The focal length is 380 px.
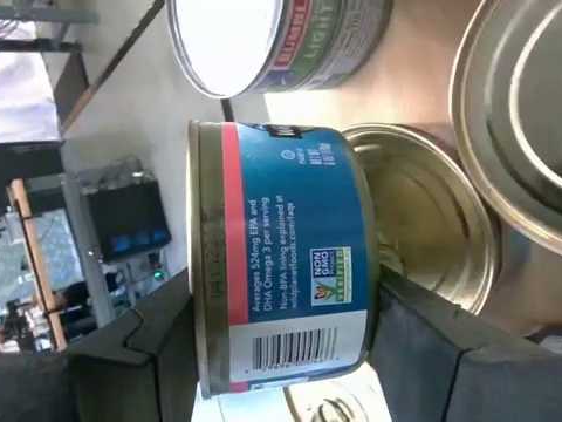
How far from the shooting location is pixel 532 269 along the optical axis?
0.143 meters

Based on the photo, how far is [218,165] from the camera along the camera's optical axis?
8.5 cm

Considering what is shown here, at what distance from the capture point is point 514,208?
4.33 inches

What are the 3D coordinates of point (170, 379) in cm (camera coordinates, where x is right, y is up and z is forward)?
(-1.9, -2.9, 6.4)

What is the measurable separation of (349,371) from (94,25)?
3431 millimetres

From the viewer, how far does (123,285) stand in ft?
9.253

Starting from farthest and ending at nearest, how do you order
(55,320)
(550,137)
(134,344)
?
(55,320), (550,137), (134,344)

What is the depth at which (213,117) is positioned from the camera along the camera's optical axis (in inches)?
73.94

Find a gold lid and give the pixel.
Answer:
(424, 229)

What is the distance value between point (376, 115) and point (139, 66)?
2.553 m

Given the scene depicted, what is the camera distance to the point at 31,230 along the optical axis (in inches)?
86.02

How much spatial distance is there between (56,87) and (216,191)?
4.744m

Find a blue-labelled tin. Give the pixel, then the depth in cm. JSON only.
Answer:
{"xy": [282, 258], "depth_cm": 8.2}

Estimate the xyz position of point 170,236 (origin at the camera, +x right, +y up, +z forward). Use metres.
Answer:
(-0.768, -0.174, 2.572)

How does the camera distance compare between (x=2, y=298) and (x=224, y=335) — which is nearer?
(x=224, y=335)

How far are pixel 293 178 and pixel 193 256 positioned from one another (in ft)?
0.093

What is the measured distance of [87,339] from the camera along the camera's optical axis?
60 mm

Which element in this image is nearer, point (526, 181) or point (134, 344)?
point (134, 344)

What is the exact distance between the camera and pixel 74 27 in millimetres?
3173
